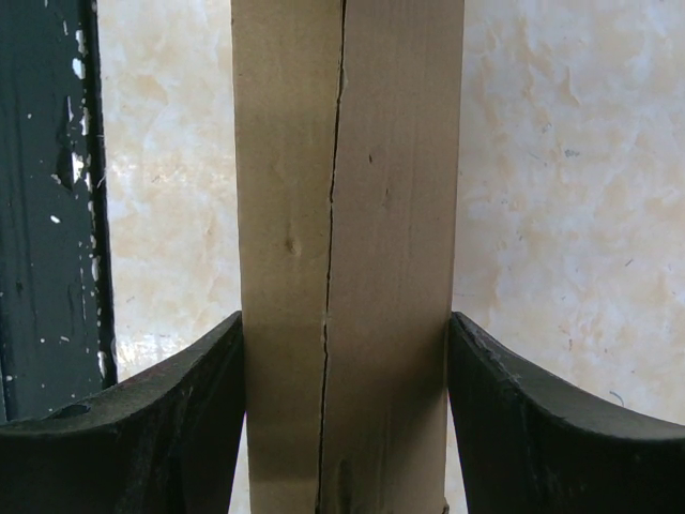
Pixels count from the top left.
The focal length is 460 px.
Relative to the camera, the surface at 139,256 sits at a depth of 12 in.
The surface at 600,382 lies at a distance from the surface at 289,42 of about 13 in.
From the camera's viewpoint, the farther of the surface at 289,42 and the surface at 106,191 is the surface at 106,191.
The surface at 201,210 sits 12 in from the camera.
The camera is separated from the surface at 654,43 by 12 in.
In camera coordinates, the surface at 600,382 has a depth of 13 in.
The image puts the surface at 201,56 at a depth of 12 in.
